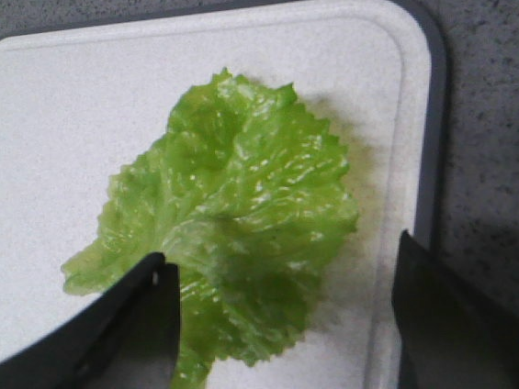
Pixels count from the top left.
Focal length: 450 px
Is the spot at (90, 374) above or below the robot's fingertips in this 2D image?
below

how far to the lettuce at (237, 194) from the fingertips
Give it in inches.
1.7 in

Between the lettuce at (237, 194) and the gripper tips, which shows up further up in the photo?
the lettuce at (237, 194)

